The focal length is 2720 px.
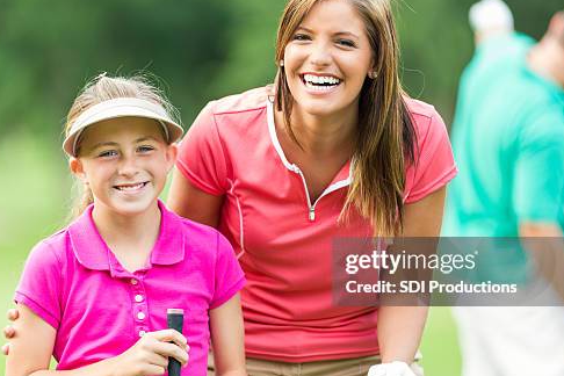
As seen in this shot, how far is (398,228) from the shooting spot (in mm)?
7627

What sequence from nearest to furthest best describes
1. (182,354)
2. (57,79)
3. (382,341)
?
(182,354) → (382,341) → (57,79)

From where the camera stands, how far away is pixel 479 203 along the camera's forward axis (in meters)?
11.9

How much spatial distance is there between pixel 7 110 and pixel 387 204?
2404 inches

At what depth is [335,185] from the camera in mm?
7497

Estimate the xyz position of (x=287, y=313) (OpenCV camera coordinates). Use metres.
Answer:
(0.01, 0.36, 7.69)

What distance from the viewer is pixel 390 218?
7513 mm

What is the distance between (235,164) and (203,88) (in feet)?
195

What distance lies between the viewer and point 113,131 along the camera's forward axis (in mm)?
6701

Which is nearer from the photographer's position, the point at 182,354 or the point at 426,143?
the point at 182,354

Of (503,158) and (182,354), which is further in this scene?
(503,158)

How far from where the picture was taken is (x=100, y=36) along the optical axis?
6780 cm

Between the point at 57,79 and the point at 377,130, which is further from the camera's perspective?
the point at 57,79

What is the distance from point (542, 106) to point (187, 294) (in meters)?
4.73

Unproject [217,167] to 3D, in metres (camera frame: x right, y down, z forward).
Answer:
(-0.18, -0.06, 7.60)

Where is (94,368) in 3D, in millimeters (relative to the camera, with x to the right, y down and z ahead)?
(-440, 424, 6388)

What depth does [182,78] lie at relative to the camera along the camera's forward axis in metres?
67.4

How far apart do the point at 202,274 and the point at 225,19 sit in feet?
206

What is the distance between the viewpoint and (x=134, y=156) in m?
6.70

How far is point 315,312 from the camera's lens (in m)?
7.67

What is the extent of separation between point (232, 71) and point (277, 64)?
183 feet

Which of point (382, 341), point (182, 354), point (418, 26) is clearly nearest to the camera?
point (182, 354)

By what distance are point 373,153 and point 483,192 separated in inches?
174
